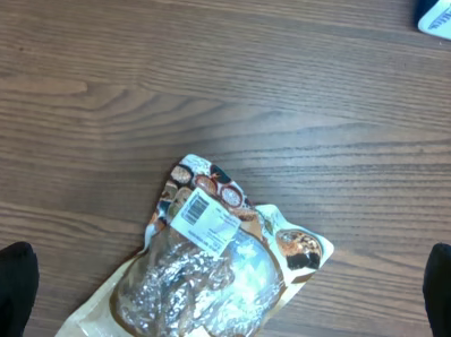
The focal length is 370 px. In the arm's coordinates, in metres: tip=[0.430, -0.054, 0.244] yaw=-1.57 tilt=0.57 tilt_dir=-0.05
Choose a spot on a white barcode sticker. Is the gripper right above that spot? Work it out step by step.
White barcode sticker: pixel (205, 223)
Spot straight below the gripper: (217, 202)
Error right in the image: about -0.010 m
Error up in the image: about -0.017 m
Image right, in the arm's axes = (cos(yaw), sin(yaw)) = (cos(-1.57), sin(-1.57)) = (0.001, -1.000)
Image up, in the arm's axes = (-sin(yaw), cos(yaw)) = (1.000, 0.001)
Move = error right * image right + error up * image up = -0.010 * (0.001, -1.000) + (-0.017) * (1.000, 0.001) = (-0.017, 0.010) m
Goal = tip + move = (0.430, -0.054) + (-0.017, 0.010) = (0.413, -0.044) m
Length of the move = sqrt((-0.017)^2 + 0.010^2) = 0.01972 m
Lined up (within 0.02 m)? 0.01972 < 0.02, so yes
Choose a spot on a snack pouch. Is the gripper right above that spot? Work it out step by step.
Snack pouch: pixel (226, 262)
Spot straight below the gripper: (217, 202)
Error right in the image: about 0.008 m
Error up in the image: about -0.049 m
Image right, in the arm's axes = (cos(yaw), sin(yaw)) = (cos(-1.57), sin(-1.57)) = (0.001, -1.000)
Image up, in the arm's axes = (-sin(yaw), cos(yaw)) = (1.000, 0.001)
Move = error right * image right + error up * image up = 0.008 * (0.001, -1.000) + (-0.049) * (1.000, 0.001) = (-0.049, -0.008) m
Goal = tip + move = (0.430, -0.054) + (-0.049, -0.008) = (0.381, -0.062) m
Length of the move = sqrt((-0.049)^2 + (-0.008)^2) = 0.050 m
Lined up (within 0.02 m)? 0.050 >= 0.02, so no
